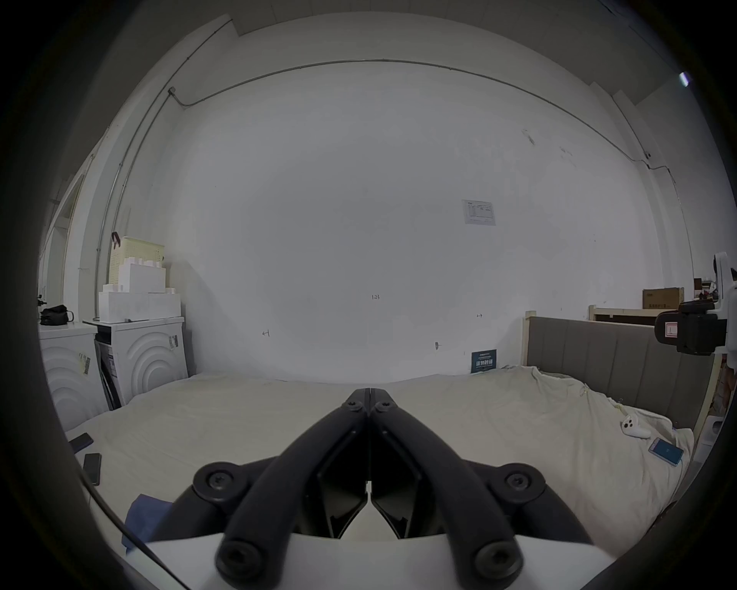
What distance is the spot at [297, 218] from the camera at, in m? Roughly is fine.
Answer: 1.19 meters.
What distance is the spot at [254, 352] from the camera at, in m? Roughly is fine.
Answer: 1.17 meters.
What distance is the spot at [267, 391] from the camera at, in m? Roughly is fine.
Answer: 0.91 meters.
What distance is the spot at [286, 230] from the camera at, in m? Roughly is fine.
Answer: 1.19 meters.
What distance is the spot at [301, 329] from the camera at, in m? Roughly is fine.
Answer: 1.17 meters.
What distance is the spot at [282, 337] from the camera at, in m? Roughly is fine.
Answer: 1.17 meters.
